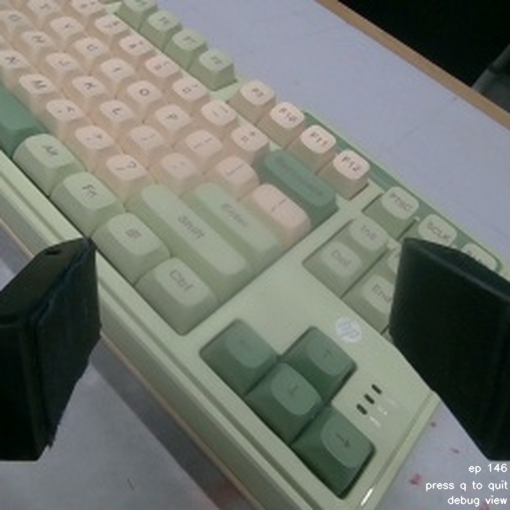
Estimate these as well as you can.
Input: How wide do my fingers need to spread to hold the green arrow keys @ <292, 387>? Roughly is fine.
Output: 17 mm, roughly.
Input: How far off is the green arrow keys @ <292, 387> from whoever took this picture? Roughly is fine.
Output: That's 136 mm.
